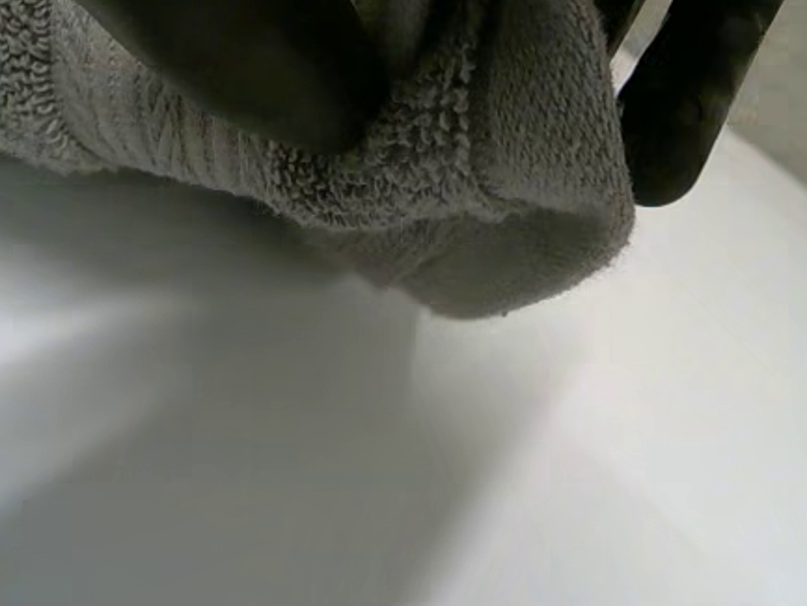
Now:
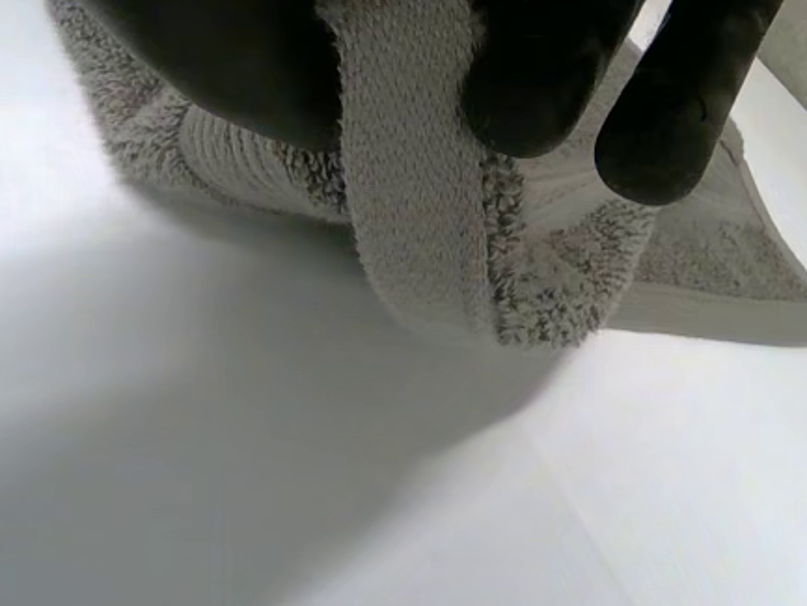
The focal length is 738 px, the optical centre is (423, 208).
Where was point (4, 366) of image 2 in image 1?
[50, 421]
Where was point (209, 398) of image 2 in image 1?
[243, 410]
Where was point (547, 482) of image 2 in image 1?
[545, 419]
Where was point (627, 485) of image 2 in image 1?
[608, 408]
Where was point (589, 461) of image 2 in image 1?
[573, 395]
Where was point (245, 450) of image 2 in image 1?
[289, 448]
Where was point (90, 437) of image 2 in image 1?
[151, 467]
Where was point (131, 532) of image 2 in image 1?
[216, 541]
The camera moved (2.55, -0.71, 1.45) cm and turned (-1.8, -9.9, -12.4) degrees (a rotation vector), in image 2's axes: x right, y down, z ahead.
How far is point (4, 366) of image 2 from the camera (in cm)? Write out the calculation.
Same point in image 1: (50, 421)
Lens distortion: small
Corrected for the turn = (50, 421) rotated by (1.8, 9.9, 12.4) degrees = (169, 317)
Disparity in x = 169 − 4 = 165 px
Pixels from centre = 169 − 423 = -254 px
Depth = (focal length × move right − pixels from centre × move ahead) / disparity = (738 × 2.55 − (-254) × 1.45) / 165 = (1881.9 − (-368.3)) / 165 = 2250.2 / 165 = 13.6 cm
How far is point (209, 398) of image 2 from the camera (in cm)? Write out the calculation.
Same point in image 1: (243, 410)
Lens distortion: small
Corrected for the turn = (243, 410) rotated by (1.8, 9.9, 12.4) degrees = (339, 351)
Disparity in x = 339 − 209 = 130 px
Pixels from centre = 339 − 423 = -84 px
Depth = (focal length × move right − pixels from centre × move ahead) / disparity = (738 × 2.55 − (-84) × 1.45) / 130 = (1881.9 − (-121.8)) / 130 = 2003.7 / 130 = 15.4 cm
